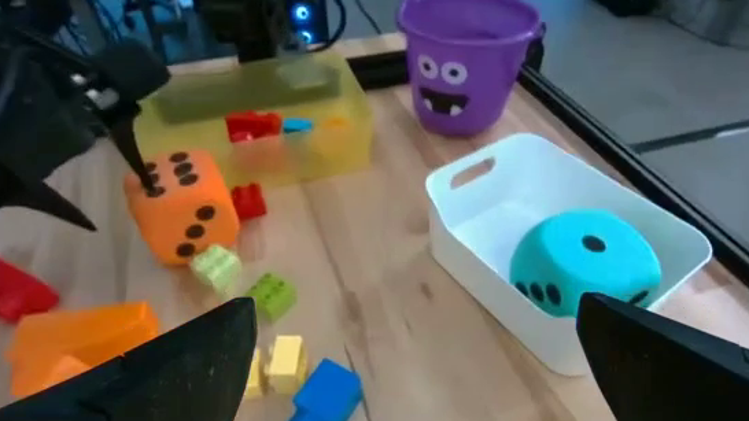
If a scanner swept across the photo starting from its left edge, which would it reach first, the die @ (585,253) or the green block @ (273,292)? the green block
In a horizontally flipped copy of this photo, is the die @ (585,253) to the right or left of the green block @ (273,292)? left
If the photo were rotated 90 degrees clockwise, which would be further right: the blue block @ (328,397) or the green block @ (273,292)? the green block
